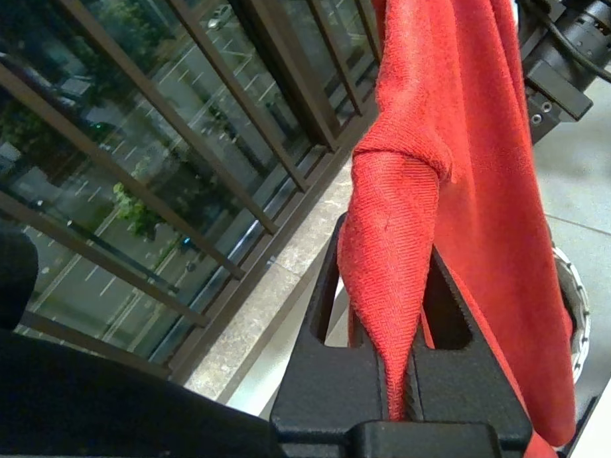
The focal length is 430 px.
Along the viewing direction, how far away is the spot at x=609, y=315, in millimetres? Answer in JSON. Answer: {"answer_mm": 901}
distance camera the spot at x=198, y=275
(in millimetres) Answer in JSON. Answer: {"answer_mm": 964}
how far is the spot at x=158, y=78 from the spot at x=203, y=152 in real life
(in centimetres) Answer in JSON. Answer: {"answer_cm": 15.4}
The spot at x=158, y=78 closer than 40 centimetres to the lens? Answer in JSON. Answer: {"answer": false}
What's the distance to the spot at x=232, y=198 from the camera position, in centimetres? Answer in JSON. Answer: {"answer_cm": 95.1}
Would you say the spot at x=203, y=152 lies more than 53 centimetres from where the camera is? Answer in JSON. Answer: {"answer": true}
